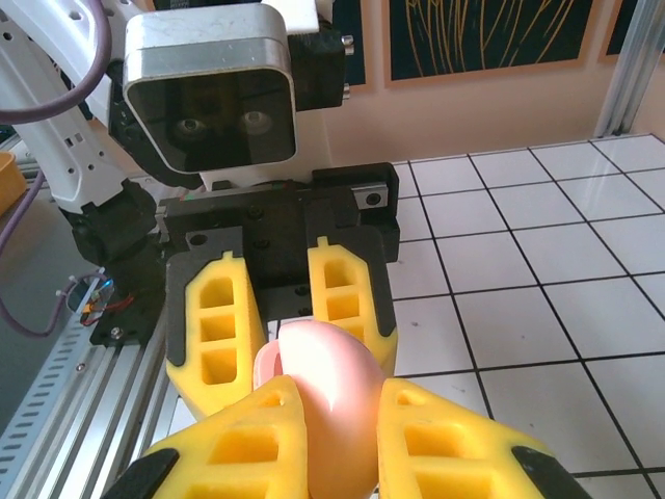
Query: I'm checking: the spot at column 534, row 259 further than 0.21 m from the camera?
Result: Yep.
Query: Please report the distance between the lens and the spot at column 53, row 385.
Result: 0.44 m.
Query: Distance between the spot at column 287, row 279 and the spot at column 534, row 259 please
Result: 0.42 m.
